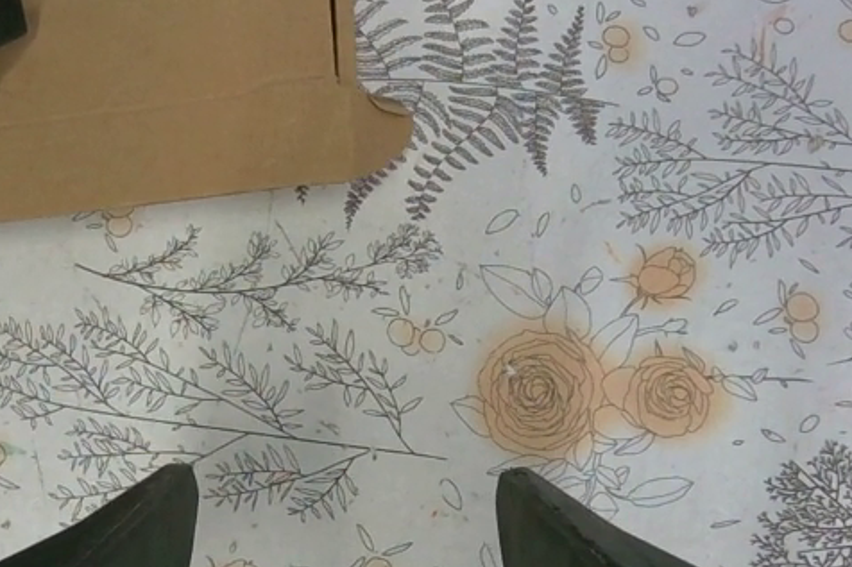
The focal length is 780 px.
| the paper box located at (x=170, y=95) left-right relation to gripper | left |
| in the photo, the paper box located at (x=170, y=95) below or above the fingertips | above |
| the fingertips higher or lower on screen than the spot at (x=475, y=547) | higher |
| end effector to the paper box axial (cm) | 15.4 |
